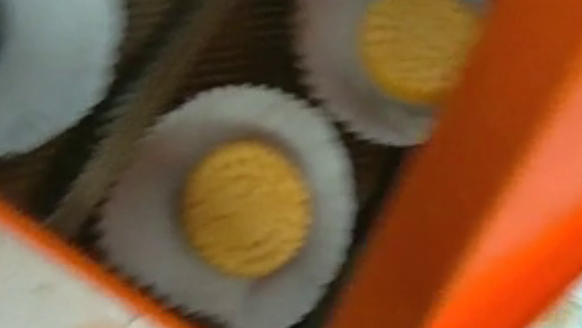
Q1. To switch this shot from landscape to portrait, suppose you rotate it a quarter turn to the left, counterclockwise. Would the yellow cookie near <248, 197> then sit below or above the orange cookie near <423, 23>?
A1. below

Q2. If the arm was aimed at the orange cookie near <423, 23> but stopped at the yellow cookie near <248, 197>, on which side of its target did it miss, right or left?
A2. left

